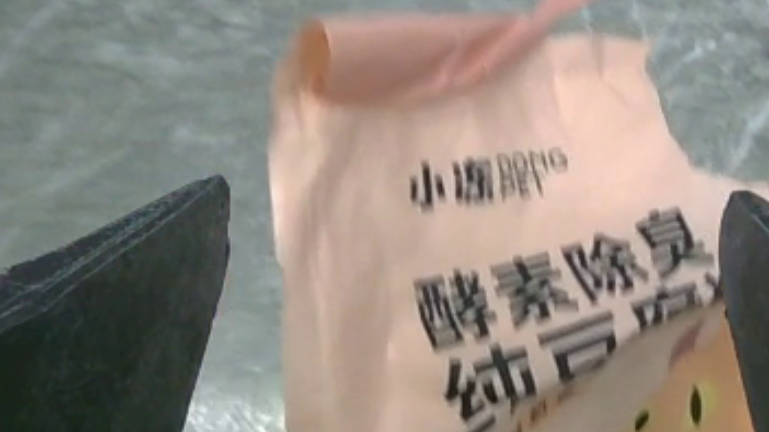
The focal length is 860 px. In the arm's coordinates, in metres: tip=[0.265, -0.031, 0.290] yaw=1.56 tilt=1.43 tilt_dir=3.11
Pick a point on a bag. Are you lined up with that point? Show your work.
Bag: pixel (507, 349)
Where the gripper would land if lowered vertically: (429, 366)
Gap right in the picture ≈ 0.023 m
Gap up in the picture ≈ 0.007 m
Picture right, in the arm's axes = (cos(yaw), sin(yaw)) = (cos(1.56), sin(1.56)) = (0.011, 1.000)
Picture up, in the arm's axes = (-sin(yaw), cos(yaw)) = (-1.000, 0.011)
Move = gap right · picture right + gap up · picture up = 0.023 · (0.011, 1.000) + 0.007 · (-1.000, 0.011) = (-0.007, 0.023) m
Goal = tip + move = (0.265, -0.031) + (-0.007, 0.023) = (0.258, -0.008) m
Distance to move = √((-0.007)² + 0.023²) = 0.024 m
Lined up (within 0.02 m)? 0.024 ≥ 0.02, so no
